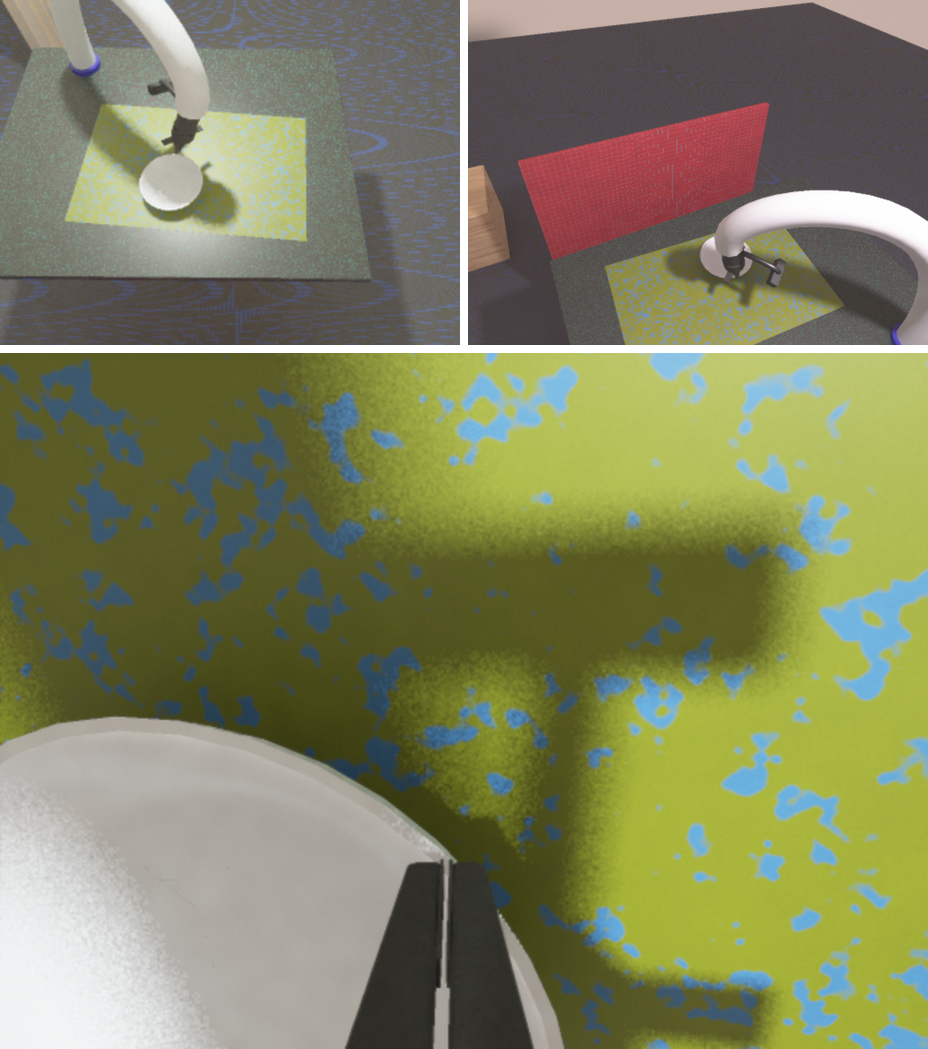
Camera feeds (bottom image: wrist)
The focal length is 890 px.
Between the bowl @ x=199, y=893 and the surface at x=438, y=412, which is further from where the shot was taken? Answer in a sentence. The bowl @ x=199, y=893 is further away.
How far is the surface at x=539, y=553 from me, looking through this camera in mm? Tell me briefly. Estimated at 168 millimeters.
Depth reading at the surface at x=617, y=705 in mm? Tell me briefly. Depth: 176 millimeters.
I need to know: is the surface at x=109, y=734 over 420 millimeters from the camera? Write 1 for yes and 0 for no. 0
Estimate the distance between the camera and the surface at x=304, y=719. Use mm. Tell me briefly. Maybe 197 millimeters.
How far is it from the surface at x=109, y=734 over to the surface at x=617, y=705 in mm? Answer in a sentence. The distance is about 100 millimeters.
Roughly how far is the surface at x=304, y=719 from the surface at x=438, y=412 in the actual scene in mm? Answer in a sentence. It comes to 74 millimeters.
